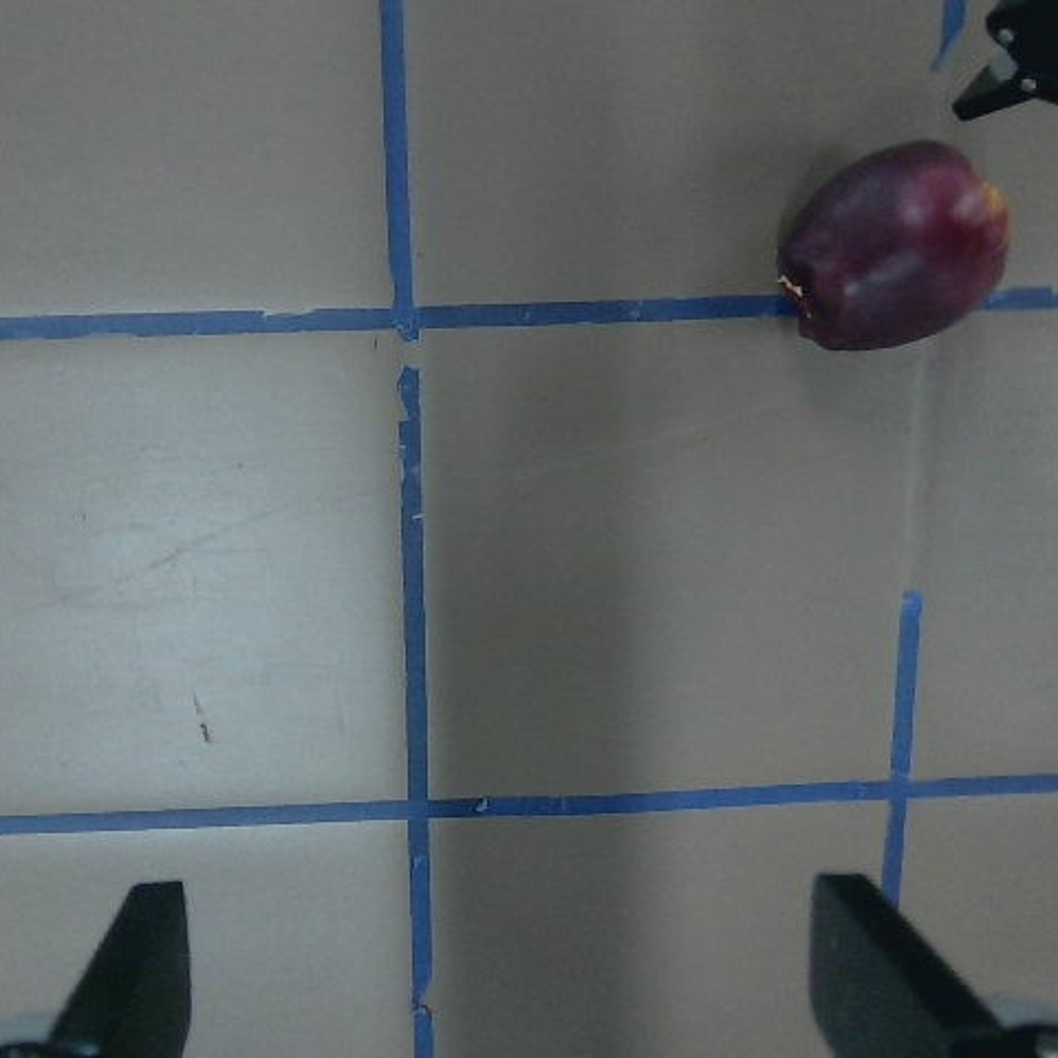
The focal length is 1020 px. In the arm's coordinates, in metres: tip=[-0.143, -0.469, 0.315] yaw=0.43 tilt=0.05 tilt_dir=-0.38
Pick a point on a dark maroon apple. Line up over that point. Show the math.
Dark maroon apple: at (895, 247)
Going straight down, the gripper lands at: (419, 552)
Offset right in the image ≈ 0.189 m
Offset up in the image ≈ 0.128 m
Image right, in the arm's axes = (cos(yaw), sin(yaw)) = (cos(0.43), sin(0.43)) = (0.909, 0.417)
Image up, in the arm's axes = (-sin(yaw), cos(yaw)) = (-0.417, 0.909)
Move = offset right × image right + offset up × image up = 0.189 × (0.909, 0.417) + 0.128 × (-0.417, 0.909) = (0.118, 0.195) m
Goal = tip + move = (-0.143, -0.469) + (0.118, 0.195) = (-0.025, -0.274) m
Distance to move = √(0.118² + 0.195²) = 0.228 m
Lined up to begin with (within 0.02 m)? 0.228 ≥ 0.02, so no
